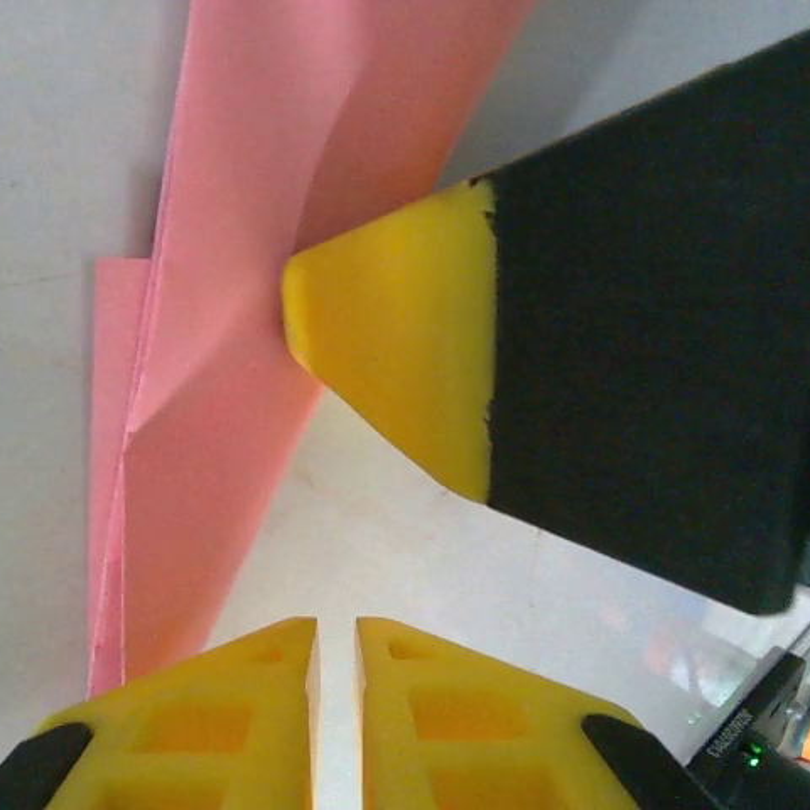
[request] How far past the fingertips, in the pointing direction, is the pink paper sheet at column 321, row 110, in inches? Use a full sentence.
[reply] Projected onto the approach axis, the distance from the fingertips to the pink paper sheet at column 321, row 110 comes to 1.3 in.
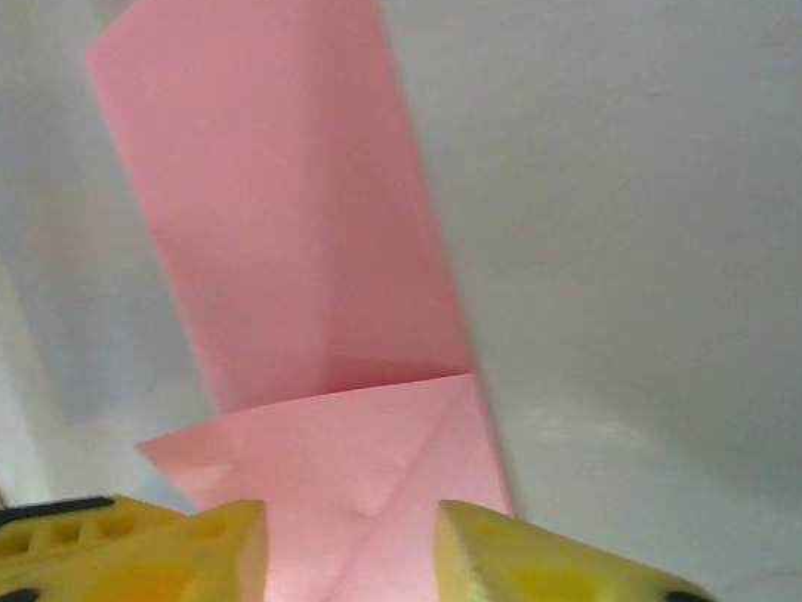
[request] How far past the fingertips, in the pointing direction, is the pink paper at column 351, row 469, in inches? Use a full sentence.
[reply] Projected onto the approach axis, the distance from the fingertips to the pink paper at column 351, row 469 comes to 2.0 in.
